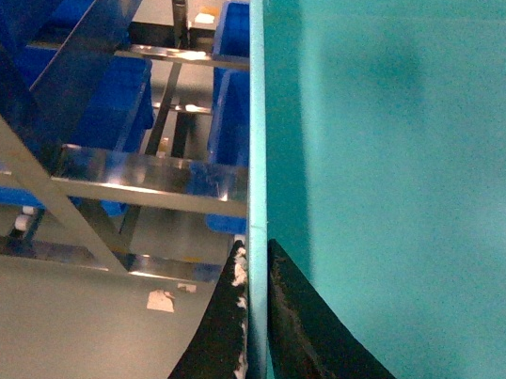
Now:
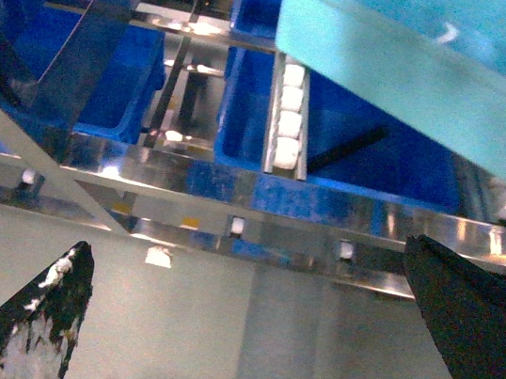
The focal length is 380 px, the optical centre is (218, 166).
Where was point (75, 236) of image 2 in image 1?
[74, 284]
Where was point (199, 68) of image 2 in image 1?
[188, 107]
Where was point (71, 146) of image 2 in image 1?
[64, 157]
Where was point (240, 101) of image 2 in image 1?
[229, 128]
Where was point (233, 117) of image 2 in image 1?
[224, 143]
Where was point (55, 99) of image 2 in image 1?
[46, 111]
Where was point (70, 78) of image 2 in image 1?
[60, 94]
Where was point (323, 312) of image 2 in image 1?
hidden
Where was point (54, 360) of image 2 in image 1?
on the gripper
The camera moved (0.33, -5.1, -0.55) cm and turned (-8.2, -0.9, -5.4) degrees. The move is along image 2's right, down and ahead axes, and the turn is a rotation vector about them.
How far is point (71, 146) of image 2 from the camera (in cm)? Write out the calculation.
In image 1: (64, 157)
Lens distortion: small
With the camera's turn undone = (64, 157) rotated by (8.2, 0.9, 5.4) degrees = (73, 88)
Disparity in y = 88 - 146 = -58 px
Pixels from centre = 88 - 166 = -78 px
Depth = (focal length · move down - pixels from centre · move ahead) / disparity = (380 · (-5.1) - (-78) · (-0.55)) / (-58) = (-1938 - 42.9) / (-58) = -1980.9 / (-58) = 34.2 cm
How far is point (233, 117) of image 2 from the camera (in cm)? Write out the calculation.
In image 1: (224, 143)
Lens distortion: small
With the camera's turn undone = (224, 143) rotated by (8.2, 0.9, 5.4) degrees = (235, 89)
Disparity in y = 89 - 117 = -28 px
Pixels from centre = 89 - 166 = -77 px
Depth = (focal length · move down - pixels from centre · move ahead) / disparity = (380 · (-5.1) - (-77) · (-0.55)) / (-28) = (-1938 - 42.35) / (-28) = -1980.35 / (-28) = 70.7 cm
